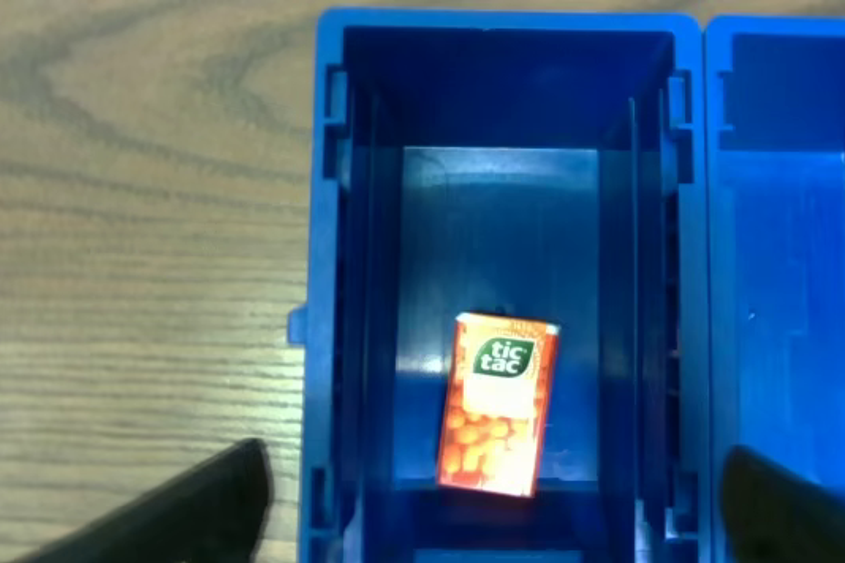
The orange box less wide than 0.67 inches?
(a) No (b) Yes
a
How long is the orange box at its longest point?
(a) 9.3 inches (b) 4.6 inches (c) 2.3 inches (d) 1.1 inches
c
